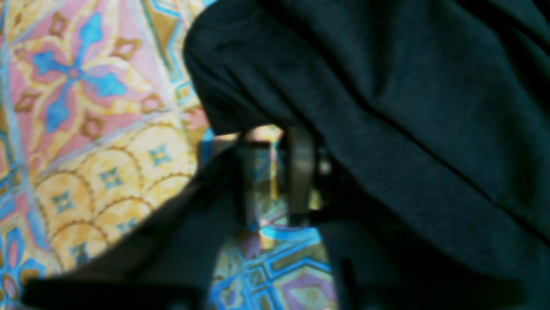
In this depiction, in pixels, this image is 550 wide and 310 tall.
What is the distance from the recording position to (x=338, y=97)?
4.59 inches

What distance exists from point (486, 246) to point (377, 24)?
118mm

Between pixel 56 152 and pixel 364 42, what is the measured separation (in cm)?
17.2

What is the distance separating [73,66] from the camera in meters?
0.12

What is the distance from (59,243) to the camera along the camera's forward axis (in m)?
0.12

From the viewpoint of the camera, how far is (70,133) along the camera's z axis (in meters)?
0.12

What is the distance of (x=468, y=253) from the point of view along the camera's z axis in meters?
0.11

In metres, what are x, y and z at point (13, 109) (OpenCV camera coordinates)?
(-0.148, -0.027, 0.127)

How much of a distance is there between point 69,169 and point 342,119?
0.15 m

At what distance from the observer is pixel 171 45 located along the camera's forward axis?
12.3 centimetres

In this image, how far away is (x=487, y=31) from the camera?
0.368 feet

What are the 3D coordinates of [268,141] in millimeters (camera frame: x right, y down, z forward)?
(-6, -8, 114)

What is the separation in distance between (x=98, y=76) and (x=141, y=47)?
0.093ft

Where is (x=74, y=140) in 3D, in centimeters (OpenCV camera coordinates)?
(-11.0, -0.9, 12.4)

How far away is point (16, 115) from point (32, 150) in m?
0.02

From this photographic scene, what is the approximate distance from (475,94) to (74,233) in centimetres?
21.6

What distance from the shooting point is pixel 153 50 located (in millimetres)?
123

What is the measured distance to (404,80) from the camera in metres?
0.11
